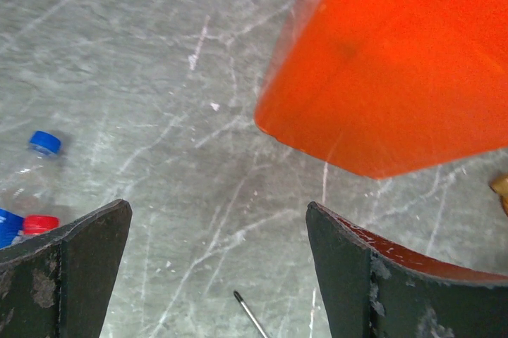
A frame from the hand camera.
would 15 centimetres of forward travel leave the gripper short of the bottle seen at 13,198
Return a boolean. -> false
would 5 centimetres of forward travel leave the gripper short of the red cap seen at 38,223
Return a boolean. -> true
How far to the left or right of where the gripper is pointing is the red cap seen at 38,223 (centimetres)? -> 18.6 centimetres left
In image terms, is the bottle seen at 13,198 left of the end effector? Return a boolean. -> true
